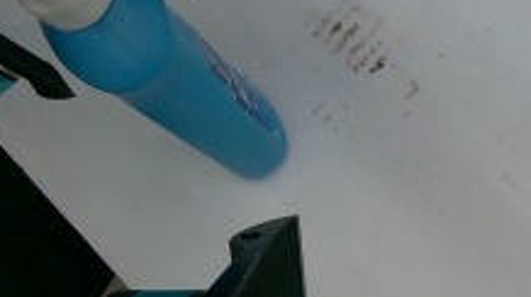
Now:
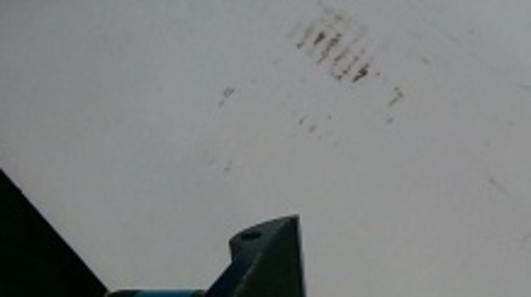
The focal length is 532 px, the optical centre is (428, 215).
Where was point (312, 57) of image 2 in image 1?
[329, 46]
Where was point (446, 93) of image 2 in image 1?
[462, 89]
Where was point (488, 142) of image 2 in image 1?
[502, 139]
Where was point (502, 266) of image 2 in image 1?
[514, 260]
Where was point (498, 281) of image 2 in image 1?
[509, 274]
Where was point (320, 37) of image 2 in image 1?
[336, 27]
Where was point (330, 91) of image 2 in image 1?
[346, 81]
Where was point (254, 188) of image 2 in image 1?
[267, 175]
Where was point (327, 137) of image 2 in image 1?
[342, 127]
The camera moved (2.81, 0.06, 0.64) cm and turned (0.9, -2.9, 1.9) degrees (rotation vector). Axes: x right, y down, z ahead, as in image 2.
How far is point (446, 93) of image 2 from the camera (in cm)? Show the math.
Same point in image 1: (462, 89)
Lens distortion: small
Corrected for the turn = (462, 89) rotated by (-0.9, 2.9, -1.9) degrees = (485, 96)
Shift in x = 485 − 446 = 39 px
Pixels from centre = 485 − 428 = 57 px
Depth = (focal length × move right − pixels from centre × move ahead) ÷ shift = (532 × 2.81 − 57 × 0.64) ÷ 39 = (1494.92 − 36.48) ÷ 39 = 1458.44 ÷ 39 = 37.4 cm
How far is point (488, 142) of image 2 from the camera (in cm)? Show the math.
Same point in image 1: (502, 139)
Lens distortion: small
Corrected for the turn = (502, 139) rotated by (-0.9, 2.9, -1.9) degrees = (527, 144)
Shift in x = 527 − 488 = 39 px
Pixels from centre = 527 − 428 = 99 px
Depth = (focal length × move right − pixels from centre × move ahead) ÷ shift = (532 × 2.81 − 99 × 0.64) ÷ 39 = (1494.92 − 63.36) ÷ 39 = 1431.56 ÷ 39 = 36.7 cm
